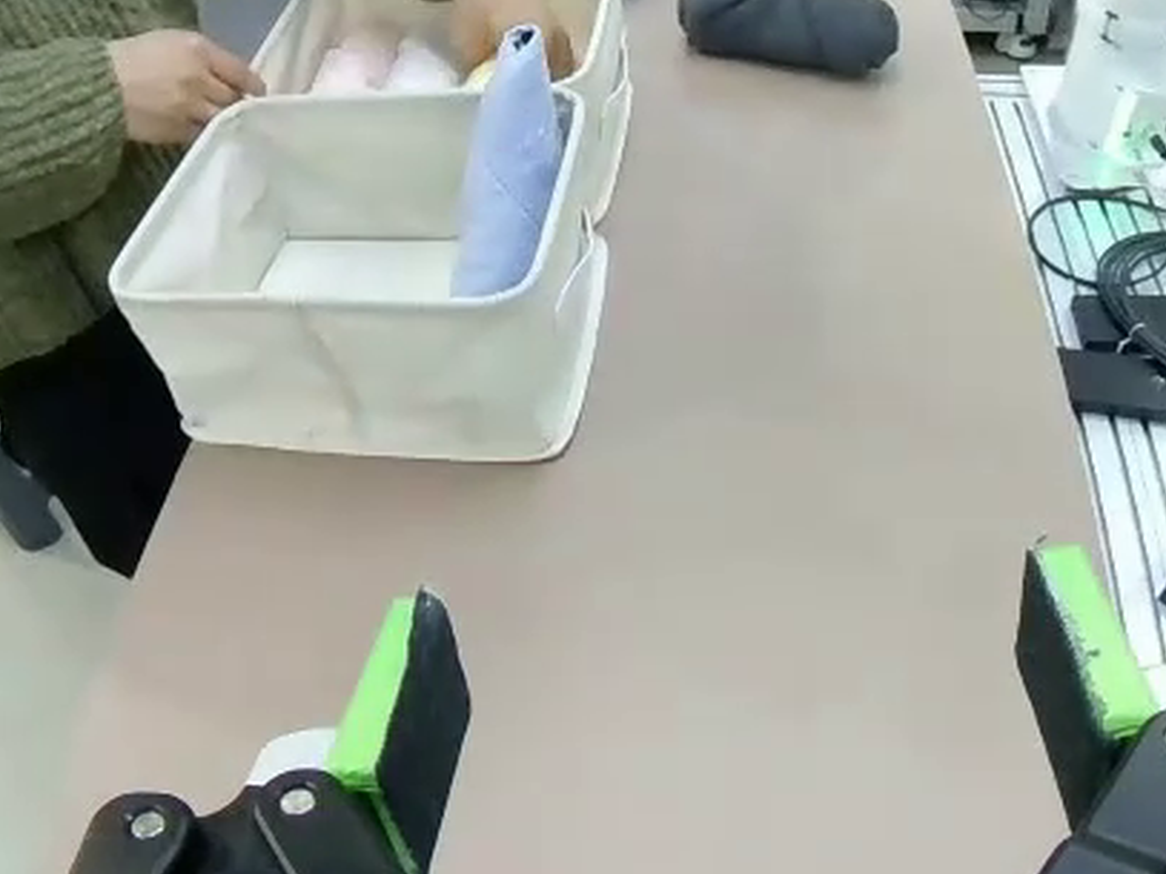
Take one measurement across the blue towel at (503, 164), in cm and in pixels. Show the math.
Physical size ≈ 5.8 cm
Edges: (468, 157), (558, 175)
Apparent size = sqrt((558 - 468)^2 + (175 - 157)^2) = 92 px
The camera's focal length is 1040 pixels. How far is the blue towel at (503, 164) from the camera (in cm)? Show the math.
Distance = focal length * physical size / apparent size = 1040 * 5.8 / 92 = 65.6 cm
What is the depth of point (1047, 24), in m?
2.65
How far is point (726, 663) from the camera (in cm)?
53.9
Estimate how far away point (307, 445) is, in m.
0.66
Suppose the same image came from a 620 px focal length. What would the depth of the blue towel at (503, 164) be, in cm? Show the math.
Distance = focal length * physical size / apparent size = 620 * 5.8 / 92 = 39.1 cm
